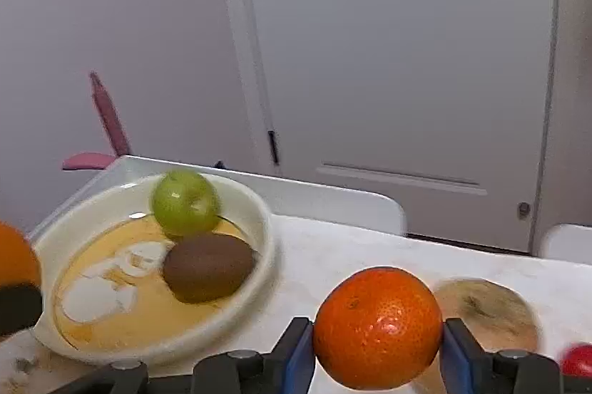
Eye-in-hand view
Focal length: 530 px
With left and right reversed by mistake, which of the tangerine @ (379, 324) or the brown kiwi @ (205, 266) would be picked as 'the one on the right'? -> The brown kiwi.
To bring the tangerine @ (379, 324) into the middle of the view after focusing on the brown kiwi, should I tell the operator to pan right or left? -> Right.
